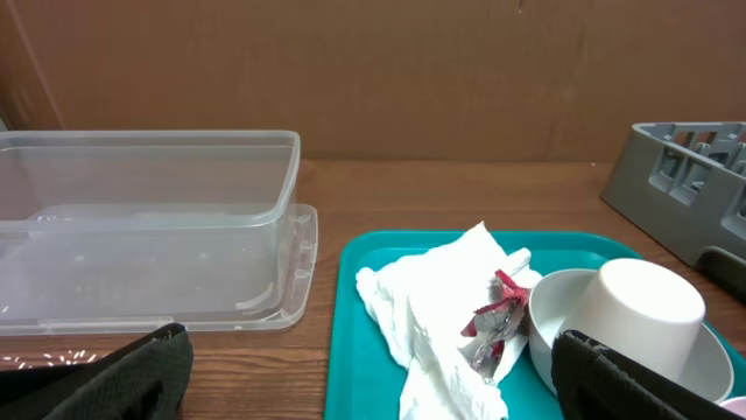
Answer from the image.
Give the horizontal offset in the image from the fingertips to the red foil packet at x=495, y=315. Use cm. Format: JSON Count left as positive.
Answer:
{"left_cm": -9.6}
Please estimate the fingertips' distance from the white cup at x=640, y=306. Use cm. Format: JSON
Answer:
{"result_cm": 19.8}
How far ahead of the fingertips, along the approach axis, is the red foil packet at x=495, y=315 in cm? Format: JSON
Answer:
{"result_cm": 16.3}
